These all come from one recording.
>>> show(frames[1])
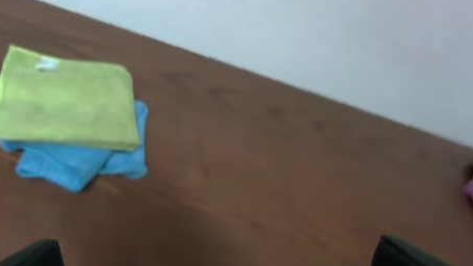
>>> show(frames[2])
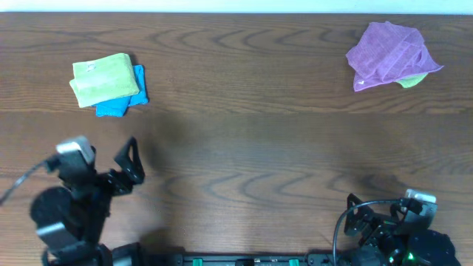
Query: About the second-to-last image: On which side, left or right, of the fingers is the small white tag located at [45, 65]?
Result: Left
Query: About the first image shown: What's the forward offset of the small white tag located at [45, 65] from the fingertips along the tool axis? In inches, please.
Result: 13.0 inches
